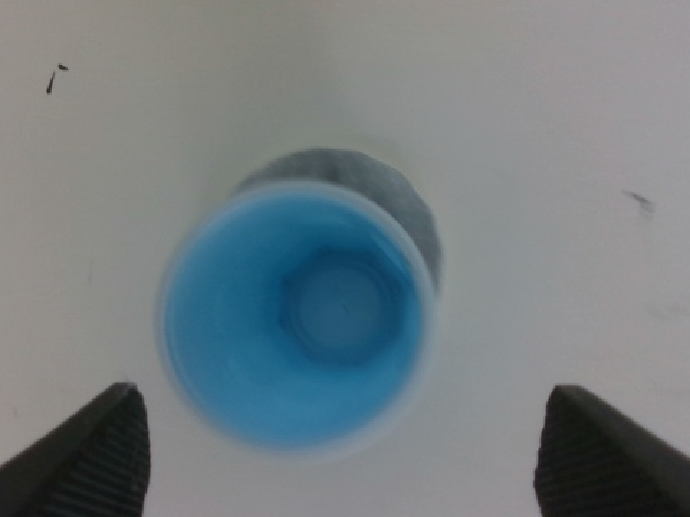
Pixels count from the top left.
(1) Estimate depth: the mat at pixel 378,184. Tell me briefly.
Solution: Around 0.233 meters.
(2) Say how far the surface at 568,229 is from the mat at pixel 378,184. Answer in a sentence.
Solution: I'd say 0.067 meters.
(3) Taking depth into account, what's the distance between the surface at 605,230 and the surface at 143,372? Tell me briefly.
Solution: 0.175 meters
(4) camera to the surface at 143,372 distance pls
Answer in a sentence.
Solution: The depth is 0.244 meters.
(5) The surface at 151,254 — depth? Answer in a sentence.
Solution: Its depth is about 0.245 meters.
(6) What's the distance to the surface at 210,81 from the camera position? Answer in a sentence.
Solution: It's 0.243 meters away.
(7) What's the camera's distance to the surface at 568,229? Tell me briefly.
Solution: 0.230 meters, roughly.
